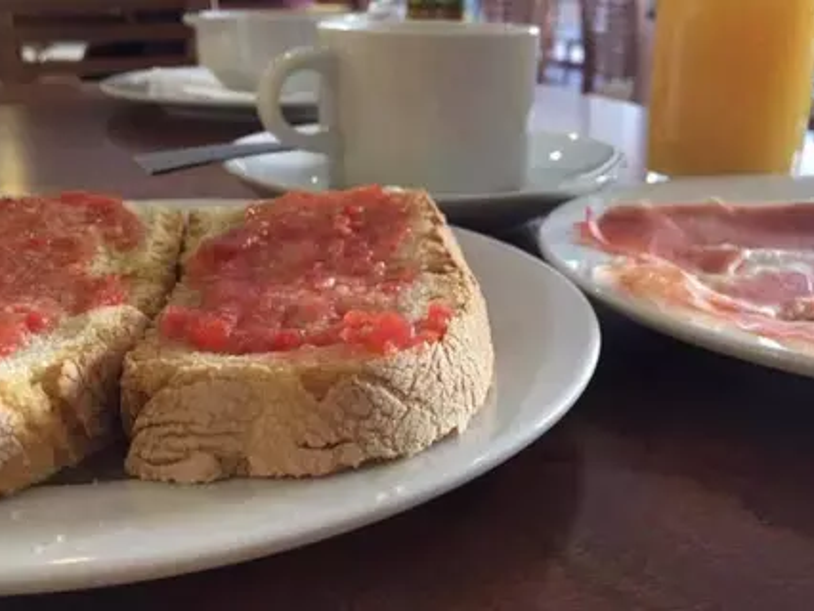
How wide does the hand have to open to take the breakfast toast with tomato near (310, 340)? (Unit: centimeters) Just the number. 9.0
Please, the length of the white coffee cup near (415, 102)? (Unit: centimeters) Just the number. 9.8
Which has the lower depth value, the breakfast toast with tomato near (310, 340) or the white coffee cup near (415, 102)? breakfast toast with tomato
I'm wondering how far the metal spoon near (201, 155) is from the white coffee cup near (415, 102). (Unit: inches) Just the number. 4.0
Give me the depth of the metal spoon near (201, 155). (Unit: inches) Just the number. 25.4
